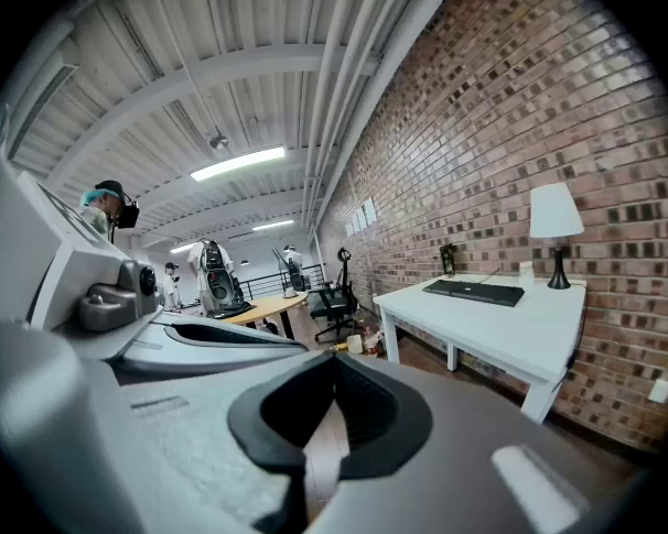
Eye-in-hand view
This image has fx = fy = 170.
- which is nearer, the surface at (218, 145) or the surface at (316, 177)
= surface at (218, 145)
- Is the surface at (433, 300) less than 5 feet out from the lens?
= yes
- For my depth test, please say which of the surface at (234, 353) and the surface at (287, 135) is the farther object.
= surface at (287, 135)
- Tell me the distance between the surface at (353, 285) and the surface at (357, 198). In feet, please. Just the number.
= 5.7
